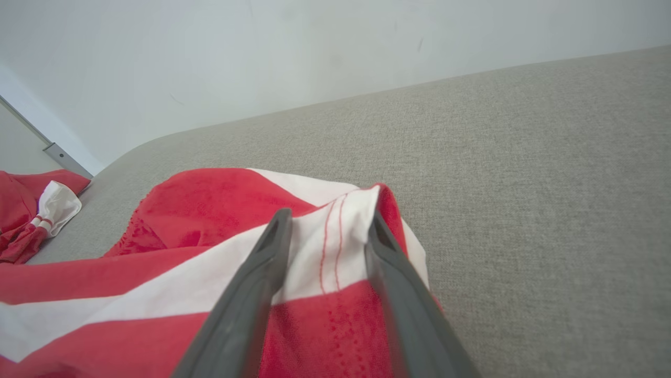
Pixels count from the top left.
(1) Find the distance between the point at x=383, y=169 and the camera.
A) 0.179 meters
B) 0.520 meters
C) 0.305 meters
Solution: A) 0.179 meters
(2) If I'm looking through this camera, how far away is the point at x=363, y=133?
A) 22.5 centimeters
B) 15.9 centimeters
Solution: A) 22.5 centimeters
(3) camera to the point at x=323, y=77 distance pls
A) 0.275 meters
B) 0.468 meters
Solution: B) 0.468 meters
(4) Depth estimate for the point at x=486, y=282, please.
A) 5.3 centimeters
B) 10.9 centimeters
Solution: B) 10.9 centimeters
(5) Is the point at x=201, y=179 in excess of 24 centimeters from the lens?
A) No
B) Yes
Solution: A) No
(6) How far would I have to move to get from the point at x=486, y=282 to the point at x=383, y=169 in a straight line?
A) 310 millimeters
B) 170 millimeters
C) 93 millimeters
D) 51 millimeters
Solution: C) 93 millimeters
